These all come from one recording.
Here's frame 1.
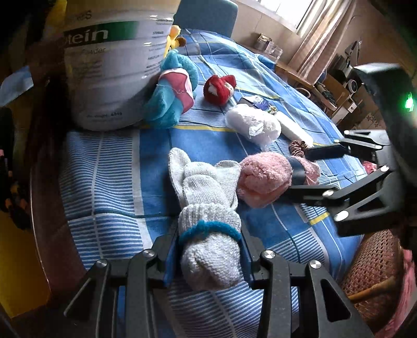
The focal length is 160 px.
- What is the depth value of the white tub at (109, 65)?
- 3.6 inches
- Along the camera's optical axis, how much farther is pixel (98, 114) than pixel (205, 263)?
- 2.5 inches
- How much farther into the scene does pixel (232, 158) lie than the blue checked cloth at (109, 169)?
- 2.2 inches
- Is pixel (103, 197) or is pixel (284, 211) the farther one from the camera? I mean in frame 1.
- pixel (284, 211)
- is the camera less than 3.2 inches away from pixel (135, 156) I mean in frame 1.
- nope
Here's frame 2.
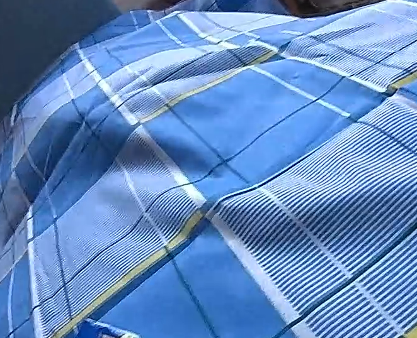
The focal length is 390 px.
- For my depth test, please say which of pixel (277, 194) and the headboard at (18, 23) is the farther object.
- the headboard at (18, 23)
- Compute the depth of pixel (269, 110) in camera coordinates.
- 13.5 inches
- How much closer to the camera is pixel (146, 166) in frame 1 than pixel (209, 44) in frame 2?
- 15.0 inches
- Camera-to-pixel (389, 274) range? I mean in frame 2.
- 7.2 inches
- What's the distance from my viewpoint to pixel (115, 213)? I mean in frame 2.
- 13.4 inches
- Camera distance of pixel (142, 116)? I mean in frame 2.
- 15.7 inches
